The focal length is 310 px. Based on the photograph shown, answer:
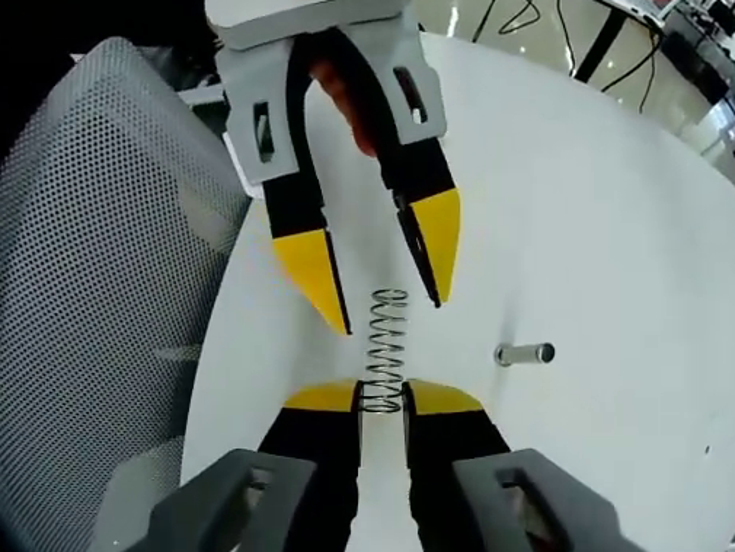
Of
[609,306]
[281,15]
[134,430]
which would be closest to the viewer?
[281,15]

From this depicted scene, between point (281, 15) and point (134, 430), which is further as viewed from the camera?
point (134, 430)

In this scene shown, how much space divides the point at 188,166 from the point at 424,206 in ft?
0.586

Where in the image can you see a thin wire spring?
(386, 344)

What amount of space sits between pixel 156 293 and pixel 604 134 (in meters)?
0.507

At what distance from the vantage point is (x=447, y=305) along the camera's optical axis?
8.55 inches

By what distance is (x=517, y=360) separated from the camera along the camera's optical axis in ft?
0.582

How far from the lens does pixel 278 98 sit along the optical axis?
3.93 inches

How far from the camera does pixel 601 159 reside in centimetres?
26.7

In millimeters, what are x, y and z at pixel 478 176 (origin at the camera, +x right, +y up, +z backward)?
(99, 88, -254)

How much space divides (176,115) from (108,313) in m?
0.144

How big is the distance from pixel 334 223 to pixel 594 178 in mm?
283

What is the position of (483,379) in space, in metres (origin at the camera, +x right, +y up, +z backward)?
(0.082, -0.074, -0.200)

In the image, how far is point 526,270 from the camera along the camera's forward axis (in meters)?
0.227

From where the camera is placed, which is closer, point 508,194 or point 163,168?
point 163,168

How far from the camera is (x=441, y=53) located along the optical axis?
1.010 ft

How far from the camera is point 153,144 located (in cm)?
15.7

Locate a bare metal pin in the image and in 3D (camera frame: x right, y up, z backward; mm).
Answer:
(523,354), at (95, -49, -168)

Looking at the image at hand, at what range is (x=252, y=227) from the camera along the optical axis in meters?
0.232
